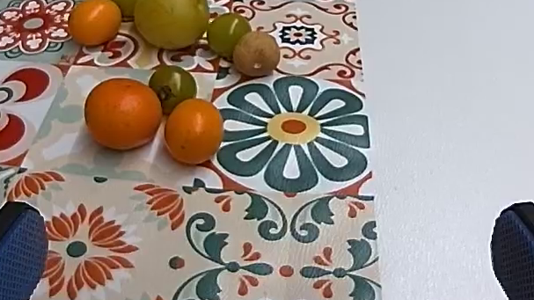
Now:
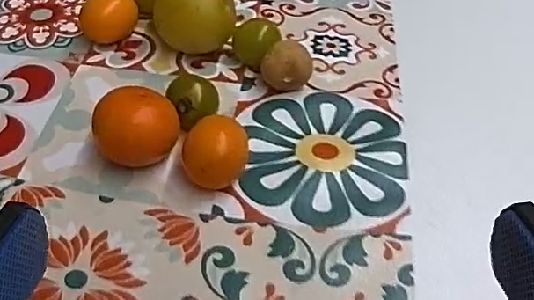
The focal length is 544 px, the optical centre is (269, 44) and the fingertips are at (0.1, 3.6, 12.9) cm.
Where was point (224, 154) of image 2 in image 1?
[200, 132]
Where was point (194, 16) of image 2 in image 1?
[170, 16]
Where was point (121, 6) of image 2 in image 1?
[105, 11]
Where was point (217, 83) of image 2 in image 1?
[195, 73]
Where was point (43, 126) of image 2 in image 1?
[41, 121]
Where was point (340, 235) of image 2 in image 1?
[309, 198]
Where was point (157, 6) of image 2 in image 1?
[137, 9]
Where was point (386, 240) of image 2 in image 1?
[350, 201]
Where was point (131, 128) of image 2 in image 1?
[119, 115]
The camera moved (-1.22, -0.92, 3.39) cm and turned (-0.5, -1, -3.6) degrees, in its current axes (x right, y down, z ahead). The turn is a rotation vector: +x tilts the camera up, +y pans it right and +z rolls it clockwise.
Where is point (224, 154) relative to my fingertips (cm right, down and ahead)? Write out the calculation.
Same point in image 1: (200, 132)
Lens distortion: small
With the camera's turn undone = (200, 132) rotated by (0.5, 1, 3.6) degrees = (204, 123)
Parallax in y = 123 - 154 = -31 px
Pixels from centre = 123 - 44 = 79 px
Depth = (focal length · move down - pixels from centre · move ahead) / parallax = (544 · (-0.92) - 79 · 3.39) / (-31) = (-500.48 - 267.81) / (-31) = -768.29 / (-31) = 24.8 cm
Right of the camera = (x - centre x) · depth / focal length = (224 - 269) · 24.8 / 544 = -2.1 cm
Down from the camera = (y - centre y) · depth / focal length = (154 - 44) · 24.8 / 544 = 5.0 cm
From the fingertips = (right, down, depth) - fingertips = (-2.1, 5.0, 24.8) - (0.1, 3.6, 12.9) = (-2.2, 1.4, 11.9) cm
Is that point where the fingertips would close? no
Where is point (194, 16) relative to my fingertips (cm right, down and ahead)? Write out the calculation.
Same point in image 1: (170, 16)
Lens distortion: small
With the camera's turn undone = (170, 16) rotated by (0.5, 1, 3.6) degrees = (182, 5)
Parallax in x = 182 - 194 = -12 px
Pixels from centre = 182 - 269 = -87 px
Depth = (focal length · move right - pixels from centre · move ahead) / parallax = (544 · (-1.22) - (-87) · 3.39) / (-12) = (-663.68 - (-294.93)) / (-12) = -368.75 / (-12) = 30.7 cm
Right of the camera = (x - centre x) · depth / focal length = (194 - 269) · 30.7 / 544 = -4.2 cm
Down from the camera = (y - centre y) · depth / focal length = (16 - 44) · 30.7 / 544 = -1.6 cm
From the fingertips = (right, down, depth) - fingertips = (-4.2, -1.6, 30.7) - (0.1, 3.6, 12.9) = (-4.3, -5.2, 17.8) cm
Is that point where the fingertips would close? no
